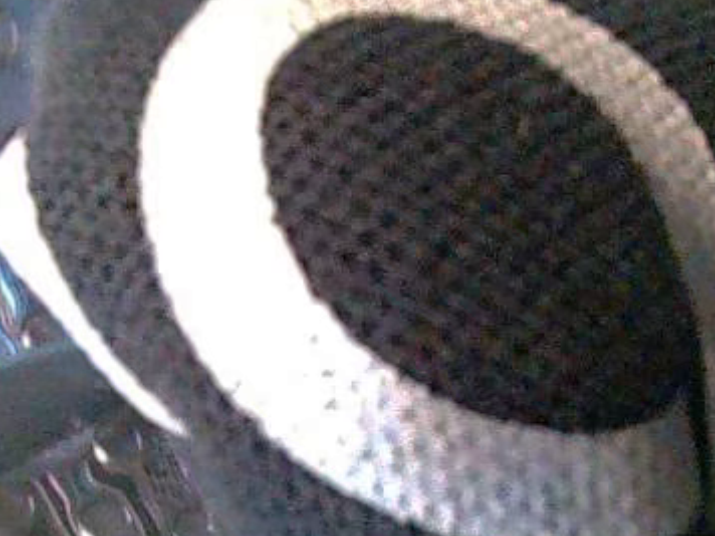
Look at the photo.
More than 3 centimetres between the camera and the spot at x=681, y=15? yes
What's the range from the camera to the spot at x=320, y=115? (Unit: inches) That's 2.2 inches.
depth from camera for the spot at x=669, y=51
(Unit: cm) Around 5.5 centimetres.
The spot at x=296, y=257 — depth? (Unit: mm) Roughly 56 millimetres from the viewpoint.
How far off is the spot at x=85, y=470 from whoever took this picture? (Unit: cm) That's 38.0 centimetres.
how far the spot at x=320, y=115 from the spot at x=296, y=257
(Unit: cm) approx 1.0 centimetres
